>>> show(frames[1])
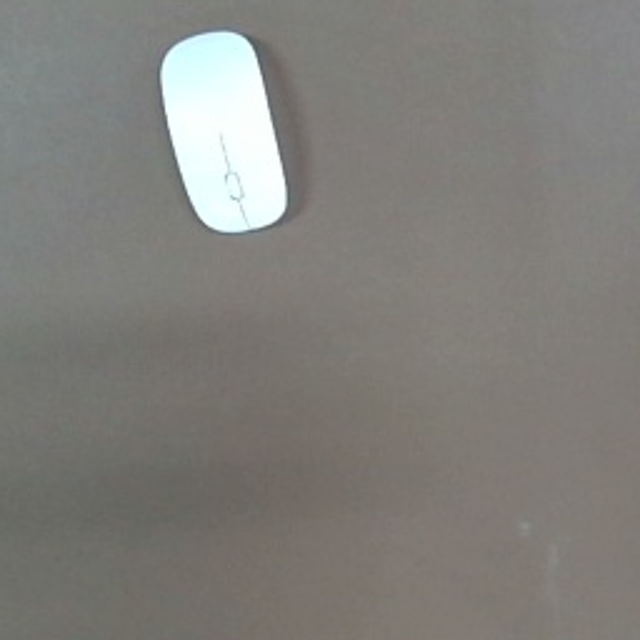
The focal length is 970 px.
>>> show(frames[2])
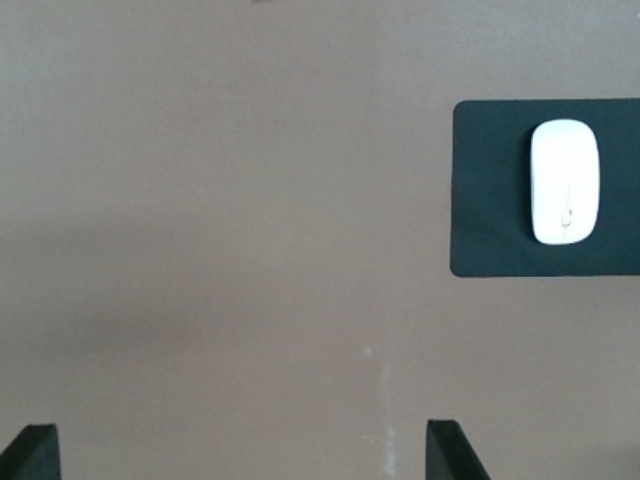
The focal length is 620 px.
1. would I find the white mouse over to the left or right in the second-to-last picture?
Left.
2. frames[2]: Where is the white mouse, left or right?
Right.
